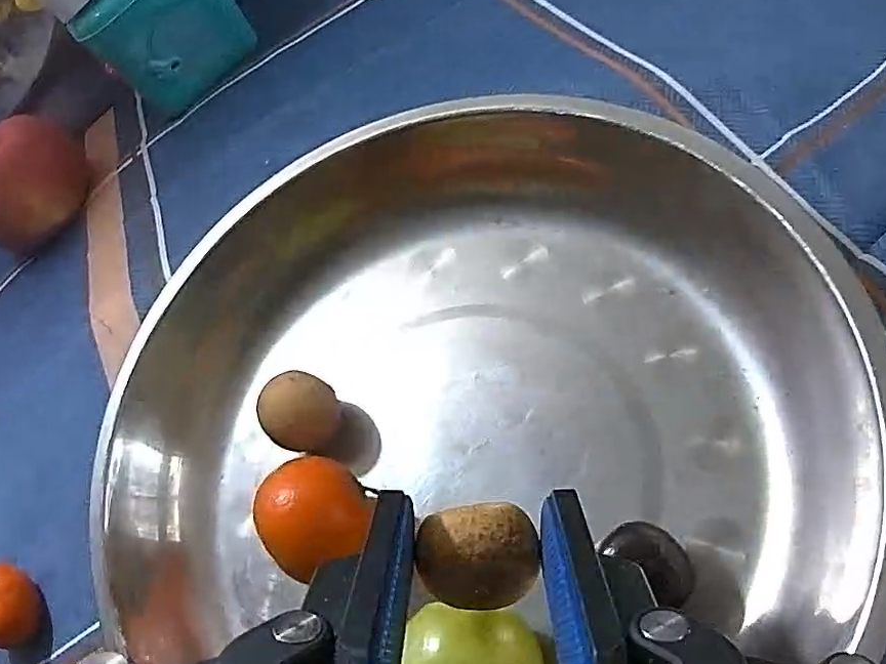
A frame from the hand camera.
**Question:** Suppose the teal box seen at <167, 25> gets bumped rightward in the photo. Does that move it toward the centre?
**Answer:** yes

**Question:** If the teal box seen at <167, 25> were tagged 'large' and the small brown fuzzy round fruit seen at <298, 409> tagged 'small', would the tags be wrong?
**Answer:** no

**Question:** If the robot exchanged the positions of the dark wrinkled round fruit seen at <640, 542> and the small brown fuzzy round fruit seen at <298, 409>, would the small brown fuzzy round fruit seen at <298, 409> appear on the left or right of the dark wrinkled round fruit seen at <640, 542>?
**Answer:** right

**Question:** To tow the small brown fuzzy round fruit seen at <298, 409> toward the nearer side edge of the picture, do you pull it left?
**Answer:** yes

**Question:** When carrying the teal box seen at <167, 25> past obstacles, does the arm need more clearance than with the small brown fuzzy round fruit seen at <298, 409>?
**Answer:** yes

